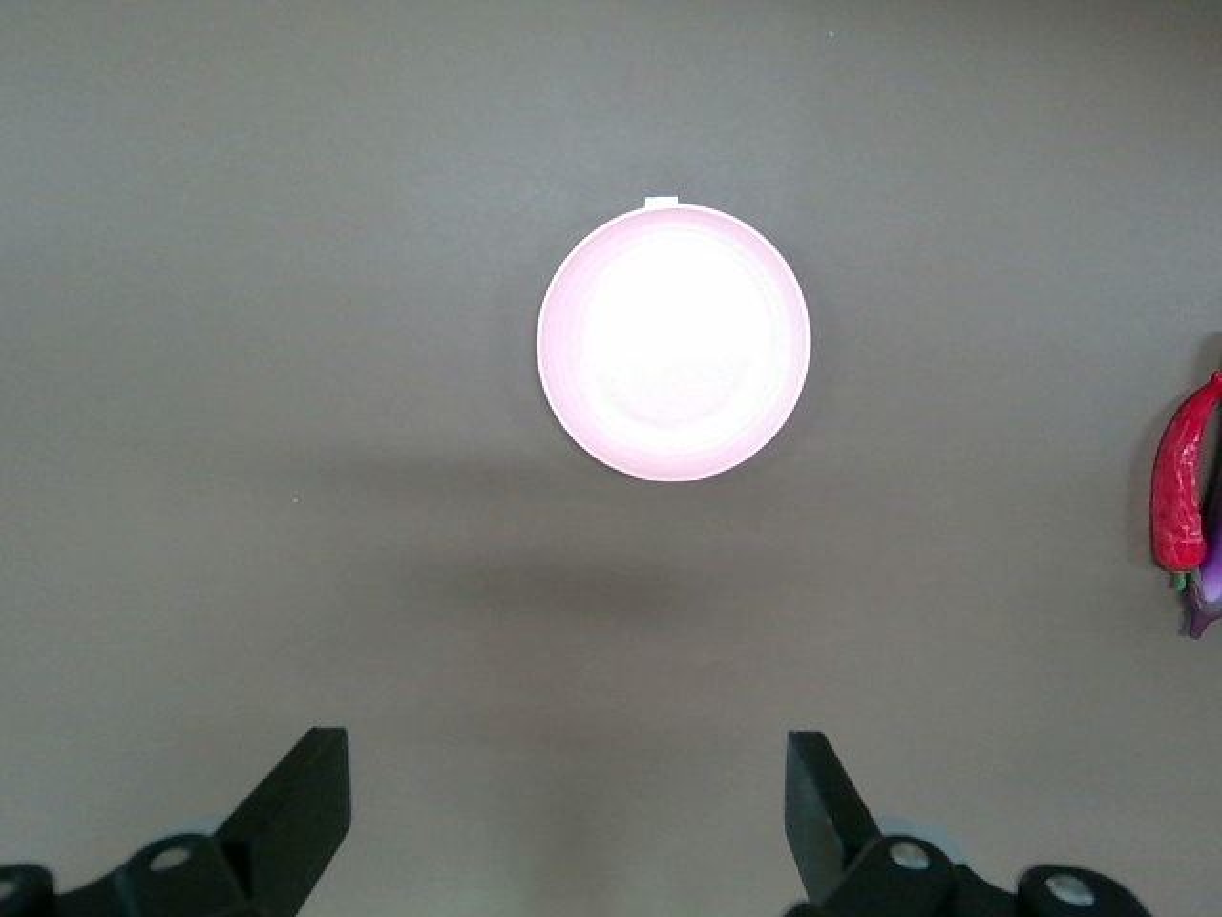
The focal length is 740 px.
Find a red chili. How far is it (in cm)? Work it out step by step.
Location: (1177, 533)
Edge pixels: (1173, 571), (1191, 396)
Span in the image = √((1191 − 1173)² + (571 − 396)²) = 176 px
True span ≈ 14.1 cm
Distance = focal length × true span ÷ span in the image = 740 × 14.1 ÷ 176 = 59.3 cm
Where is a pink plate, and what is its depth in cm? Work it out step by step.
Location: (673, 319)
Edge pixels: (575, 440), (770, 245)
Span in the image = √((770 − 575)² + (440 − 245)²) = 276 px
True span ≈ 19.7 cm
Distance = focal length × true span ÷ span in the image = 740 × 19.7 ÷ 276 = 52.8 cm
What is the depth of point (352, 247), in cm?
53.1
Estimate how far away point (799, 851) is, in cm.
13.9
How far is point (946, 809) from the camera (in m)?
0.645
